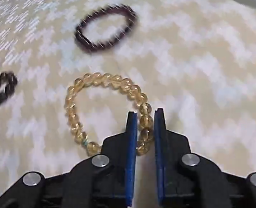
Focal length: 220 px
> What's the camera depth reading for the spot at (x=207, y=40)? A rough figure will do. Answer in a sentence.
Its depth is about 14 cm.
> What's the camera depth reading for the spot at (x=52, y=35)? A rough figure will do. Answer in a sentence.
Its depth is about 20 cm.
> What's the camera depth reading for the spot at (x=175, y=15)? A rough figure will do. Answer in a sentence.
Its depth is about 17 cm.
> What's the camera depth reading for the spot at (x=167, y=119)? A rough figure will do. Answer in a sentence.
Its depth is about 13 cm.
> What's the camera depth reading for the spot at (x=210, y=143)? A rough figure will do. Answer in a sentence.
Its depth is about 11 cm.
